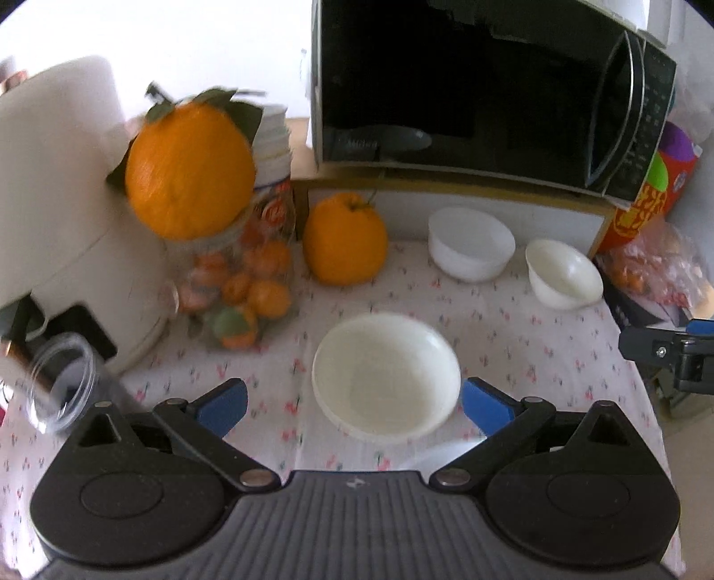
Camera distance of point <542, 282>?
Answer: ~34.5 centimeters.
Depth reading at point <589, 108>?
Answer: ~27.0 centimeters.
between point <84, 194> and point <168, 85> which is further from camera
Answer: Point <168, 85>.
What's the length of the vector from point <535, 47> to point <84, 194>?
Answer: ~44.1 centimeters.
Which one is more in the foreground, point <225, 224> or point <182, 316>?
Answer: Point <225, 224>.
